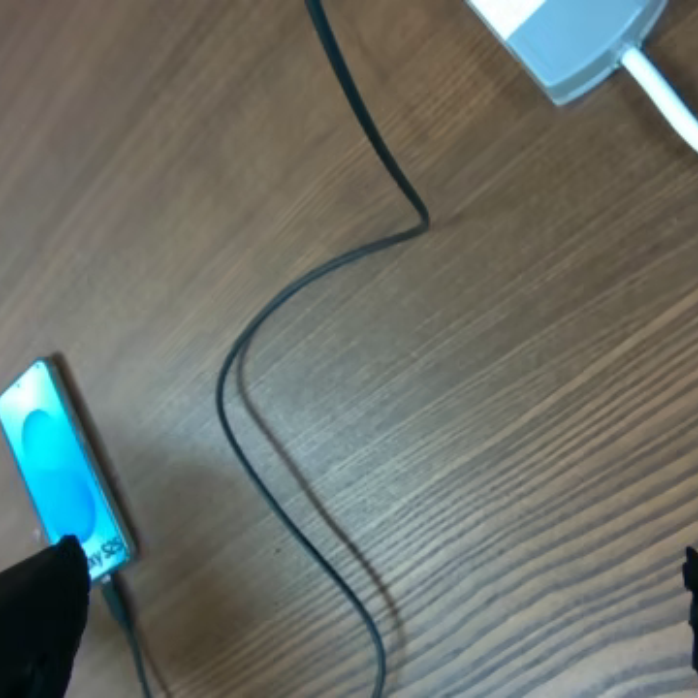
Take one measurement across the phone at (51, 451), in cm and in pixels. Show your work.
Real span ≈ 14.3 cm
Endpoints: (19, 376), (104, 574)
Span in pixels = √((104 - 19)² + (574 - 376)²) = 215 px
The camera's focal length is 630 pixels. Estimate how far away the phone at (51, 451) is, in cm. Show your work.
Depth = focal length · real span / span in pixels = 630 · 14.3 / 215 = 41.9 cm
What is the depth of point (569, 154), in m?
0.267
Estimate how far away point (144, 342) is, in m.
0.380
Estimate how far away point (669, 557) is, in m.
0.258
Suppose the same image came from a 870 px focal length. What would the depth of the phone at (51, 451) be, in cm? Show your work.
Depth = focal length · real span / span in pixels = 870 · 14.3 / 215 = 57.9 cm
